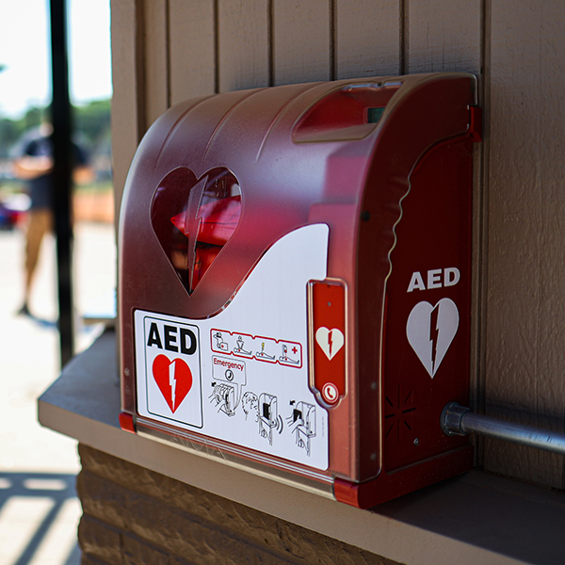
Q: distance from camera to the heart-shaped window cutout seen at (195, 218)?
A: 111.2cm
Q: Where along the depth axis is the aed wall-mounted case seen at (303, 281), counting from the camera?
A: 99.8cm
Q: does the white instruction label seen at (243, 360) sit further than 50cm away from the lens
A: yes
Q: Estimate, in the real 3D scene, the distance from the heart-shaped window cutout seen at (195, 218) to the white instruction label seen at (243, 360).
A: 16.4cm
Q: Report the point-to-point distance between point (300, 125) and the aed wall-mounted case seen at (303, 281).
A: 15.6cm
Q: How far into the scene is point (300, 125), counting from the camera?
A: 103.5cm
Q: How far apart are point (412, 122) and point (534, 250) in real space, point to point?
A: 18.2cm
